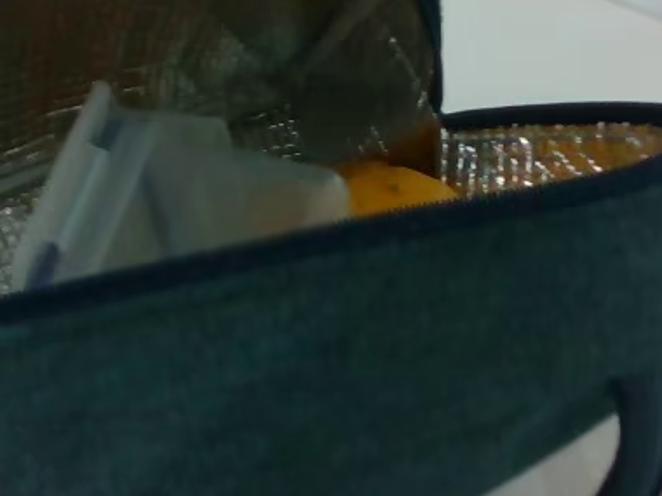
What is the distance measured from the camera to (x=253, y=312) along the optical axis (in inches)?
7.26

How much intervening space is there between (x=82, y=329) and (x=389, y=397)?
2.34 inches

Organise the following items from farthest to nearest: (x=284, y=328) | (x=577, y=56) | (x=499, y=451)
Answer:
(x=577, y=56) > (x=499, y=451) > (x=284, y=328)

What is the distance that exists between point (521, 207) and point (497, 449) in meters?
0.06

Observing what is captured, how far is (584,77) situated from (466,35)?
98 mm

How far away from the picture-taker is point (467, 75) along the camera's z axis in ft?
1.95

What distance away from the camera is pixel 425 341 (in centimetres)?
19.7

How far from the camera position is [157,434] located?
0.19 m

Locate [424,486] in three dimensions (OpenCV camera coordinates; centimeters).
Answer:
(1.9, 4.9, 21.9)

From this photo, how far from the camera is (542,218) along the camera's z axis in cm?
19.4

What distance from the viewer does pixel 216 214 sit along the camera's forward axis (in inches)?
10.25

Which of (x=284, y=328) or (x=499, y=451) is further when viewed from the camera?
(x=499, y=451)

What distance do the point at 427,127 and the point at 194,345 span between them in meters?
0.16

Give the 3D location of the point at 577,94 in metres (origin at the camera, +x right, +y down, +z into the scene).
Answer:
(0.128, -0.080, 0.556)

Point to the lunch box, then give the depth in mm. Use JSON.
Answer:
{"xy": [129, 190], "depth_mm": 252}

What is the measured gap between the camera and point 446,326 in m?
0.20

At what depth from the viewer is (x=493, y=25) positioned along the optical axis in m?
0.66
